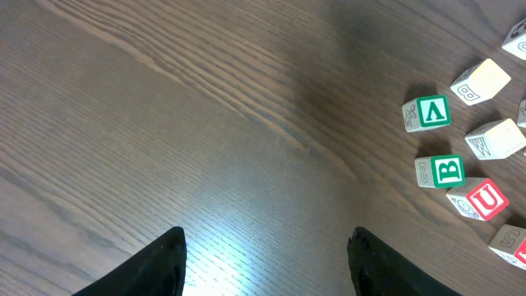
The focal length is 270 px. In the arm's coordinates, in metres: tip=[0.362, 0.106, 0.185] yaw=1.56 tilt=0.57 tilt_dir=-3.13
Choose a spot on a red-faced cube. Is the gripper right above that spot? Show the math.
Red-faced cube: at (479, 201)
Spot straight below the gripper: (266, 201)
Offset right in the picture ≈ 0.203 m
Offset up in the picture ≈ 0.003 m
Picture right, in the arm's axes = (cos(yaw), sin(yaw)) = (cos(1.56), sin(1.56)) = (0.011, 1.000)
Picture up, in the arm's axes = (-sin(yaw), cos(yaw)) = (-1.000, 0.011)
Move = offset right * picture right + offset up * picture up = 0.203 * (0.011, 1.000) + 0.003 * (-1.000, 0.011) = (-0.001, 0.203) m
New position = tip + move = (0.362, 0.106) + (-0.001, 0.203) = (0.361, 0.309) m
Distance to move = sqrt((-0.001)^2 + 0.203^2) = 0.203 m
Lined up (within 0.02 m)? 0.203 >= 0.02, so no
